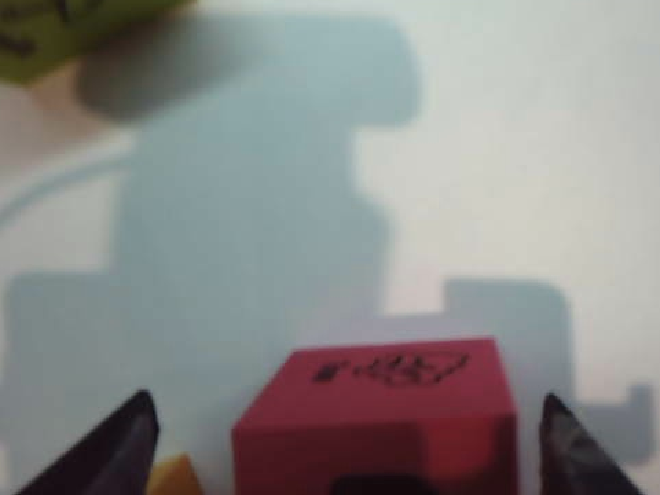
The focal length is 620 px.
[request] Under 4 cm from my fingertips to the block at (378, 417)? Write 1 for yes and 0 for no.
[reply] 1
